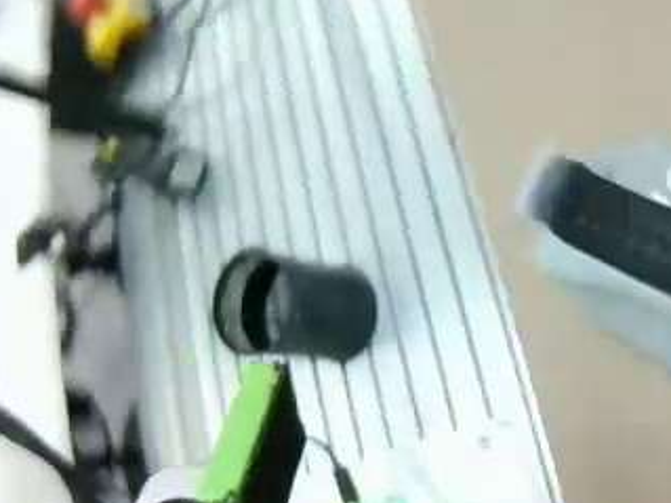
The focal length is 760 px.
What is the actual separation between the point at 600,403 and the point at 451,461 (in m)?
0.203

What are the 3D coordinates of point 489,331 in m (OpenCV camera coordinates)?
(0.103, 0.055, 0.515)

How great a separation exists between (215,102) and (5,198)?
28.9 cm

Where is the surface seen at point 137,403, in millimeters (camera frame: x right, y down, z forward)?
(-205, 156, 767)

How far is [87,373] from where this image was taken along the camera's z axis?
29.39 inches

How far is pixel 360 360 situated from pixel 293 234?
0.431 ft

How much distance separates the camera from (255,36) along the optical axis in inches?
29.13

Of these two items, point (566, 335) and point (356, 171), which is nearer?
point (566, 335)

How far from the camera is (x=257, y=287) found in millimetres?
568

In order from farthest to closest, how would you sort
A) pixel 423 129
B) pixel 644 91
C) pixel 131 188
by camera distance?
pixel 131 188, pixel 423 129, pixel 644 91

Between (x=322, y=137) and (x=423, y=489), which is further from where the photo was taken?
(x=322, y=137)

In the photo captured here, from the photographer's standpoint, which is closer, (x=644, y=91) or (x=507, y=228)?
(x=644, y=91)

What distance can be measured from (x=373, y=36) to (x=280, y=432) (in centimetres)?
54.4

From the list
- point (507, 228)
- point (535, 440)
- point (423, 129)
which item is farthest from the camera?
point (423, 129)

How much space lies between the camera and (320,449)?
60.0 centimetres

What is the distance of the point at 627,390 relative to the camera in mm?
316

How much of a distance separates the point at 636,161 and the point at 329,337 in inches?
11.62

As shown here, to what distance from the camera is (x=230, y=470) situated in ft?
0.377

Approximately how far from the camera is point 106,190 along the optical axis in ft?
2.354

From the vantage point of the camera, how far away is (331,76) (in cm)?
65.9

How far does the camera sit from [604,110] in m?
0.342

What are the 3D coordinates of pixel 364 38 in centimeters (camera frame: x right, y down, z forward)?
(2.3, -18.0, 63.8)

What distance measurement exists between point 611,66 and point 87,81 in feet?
2.349
